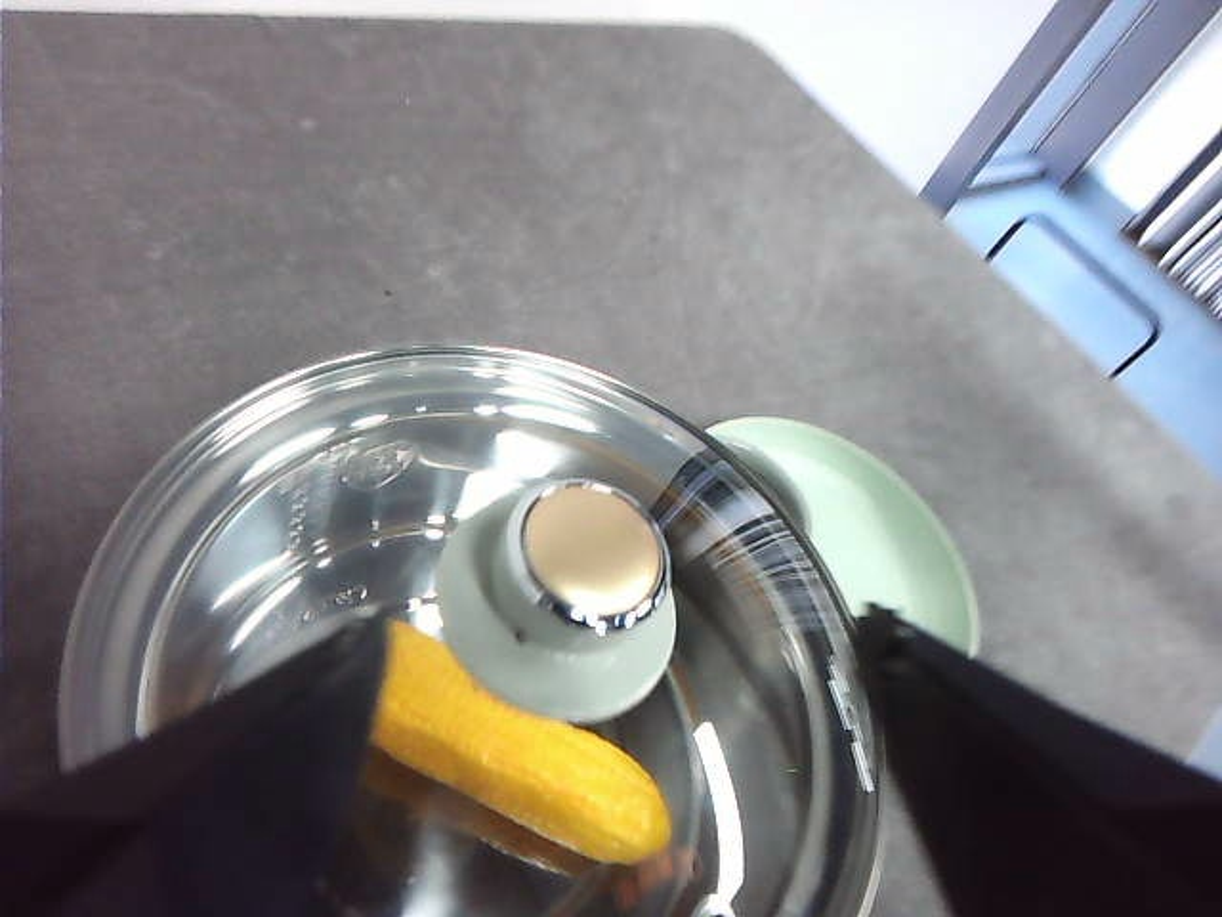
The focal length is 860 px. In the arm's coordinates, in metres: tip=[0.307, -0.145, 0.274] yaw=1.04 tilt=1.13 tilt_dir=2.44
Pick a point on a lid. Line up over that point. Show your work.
Lid: at (480, 614)
Going straight down, the gripper lands: below the image
Error right in the image ≈ -0.011 m
Error up in the image ≈ 0.050 m
Image right, in the arm's axes = (cos(yaw), sin(yaw)) = (cos(1.04), sin(1.04)) = (0.506, 0.862)
Image up, in the arm's axes = (-sin(yaw), cos(yaw)) = (-0.862, 0.506)
Move = error right × image right + error up × image up = -0.011 × (0.506, 0.862) + 0.050 × (-0.862, 0.506) = (-0.049, 0.016) m
New position = tip + move = (0.307, -0.145) + (-0.049, 0.016) = (0.258, -0.129) m
Distance to move = √((-0.049)² + 0.016²) = 0.052 m
Lined up already (within 0.02 m)? 0.052 ≥ 0.02, so no
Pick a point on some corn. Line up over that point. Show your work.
Corn: at (506, 746)
Going straight down, the gripper lands: below the image
Error right in the image ≈ 0.015 m
Error up in the image ≈ 0.054 m
Image right, in the arm's axes = (cos(yaw), sin(yaw)) = (cos(1.04), sin(1.04)) = (0.506, 0.862)
Image up, in the arm's axes = (-sin(yaw), cos(yaw)) = (-0.862, 0.506)
Move = error right × image right + error up × image up = 0.015 × (0.506, 0.862) + 0.054 × (-0.862, 0.506) = (-0.039, 0.040) m
New position = tip + move = (0.307, -0.145) + (-0.039, 0.040) = (0.268, -0.105) m
Distance to move = √((-0.039)² + 0.040²) = 0.056 m
Lined up already (within 0.02 m)? 0.056 ≥ 0.02, so no
